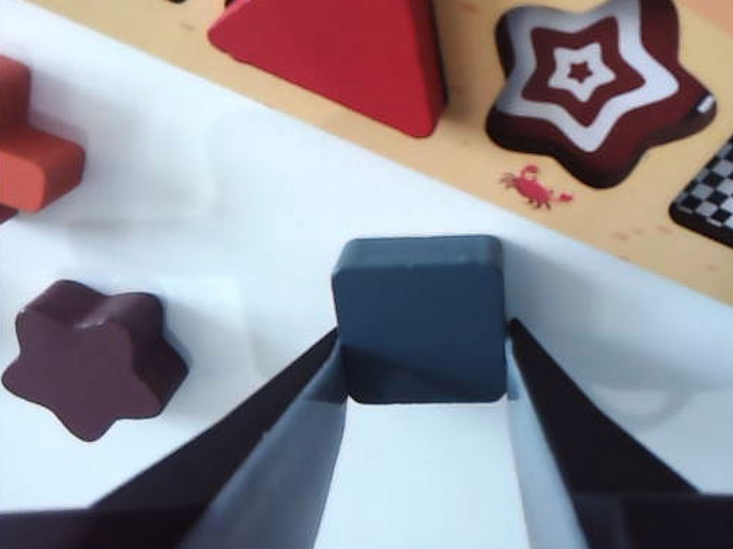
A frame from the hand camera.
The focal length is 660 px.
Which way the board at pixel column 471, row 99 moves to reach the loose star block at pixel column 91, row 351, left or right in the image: left.
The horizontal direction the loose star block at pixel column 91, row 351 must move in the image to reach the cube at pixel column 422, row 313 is right.
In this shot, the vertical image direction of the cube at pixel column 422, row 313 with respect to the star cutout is down.
